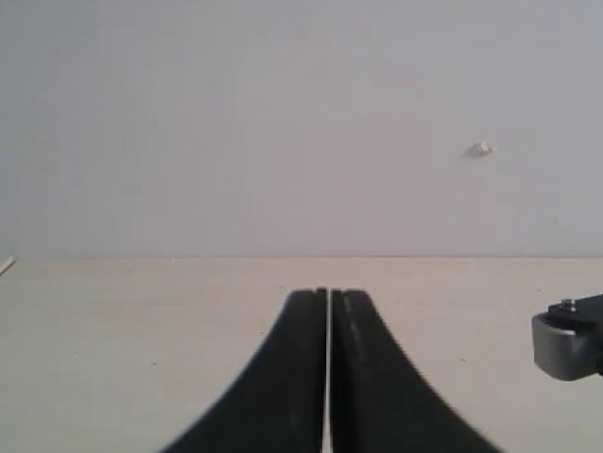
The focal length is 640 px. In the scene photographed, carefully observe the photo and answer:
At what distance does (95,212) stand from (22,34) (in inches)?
7.75

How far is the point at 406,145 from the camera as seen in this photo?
0.657 metres

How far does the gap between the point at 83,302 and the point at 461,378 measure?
363 millimetres

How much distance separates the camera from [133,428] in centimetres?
47.3

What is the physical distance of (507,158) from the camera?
65.8 centimetres

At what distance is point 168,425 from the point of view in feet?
1.560

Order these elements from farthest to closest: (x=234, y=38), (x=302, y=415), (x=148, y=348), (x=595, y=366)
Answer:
(x=234, y=38) > (x=148, y=348) > (x=595, y=366) > (x=302, y=415)

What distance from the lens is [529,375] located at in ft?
1.677

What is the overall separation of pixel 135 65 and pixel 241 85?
105mm

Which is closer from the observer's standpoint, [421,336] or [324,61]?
[421,336]

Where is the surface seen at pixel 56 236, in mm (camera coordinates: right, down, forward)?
(-269, 9, 725)

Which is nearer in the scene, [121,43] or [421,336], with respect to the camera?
[421,336]

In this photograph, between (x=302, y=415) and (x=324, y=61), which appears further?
(x=324, y=61)

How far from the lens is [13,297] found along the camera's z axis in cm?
65.8

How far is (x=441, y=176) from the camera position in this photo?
67.0 cm

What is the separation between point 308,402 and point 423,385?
0.052 ft

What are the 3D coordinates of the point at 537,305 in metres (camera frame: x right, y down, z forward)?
(0.223, 0.074, 0.609)

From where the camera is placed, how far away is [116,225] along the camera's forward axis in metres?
0.715

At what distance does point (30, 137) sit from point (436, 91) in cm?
42.0

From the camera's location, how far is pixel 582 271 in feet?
2.197

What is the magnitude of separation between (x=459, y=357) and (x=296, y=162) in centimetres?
25.8

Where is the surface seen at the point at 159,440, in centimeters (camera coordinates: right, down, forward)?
(-9.6, 14.4, 46.0)

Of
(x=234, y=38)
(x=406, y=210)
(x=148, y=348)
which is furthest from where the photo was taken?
(x=406, y=210)
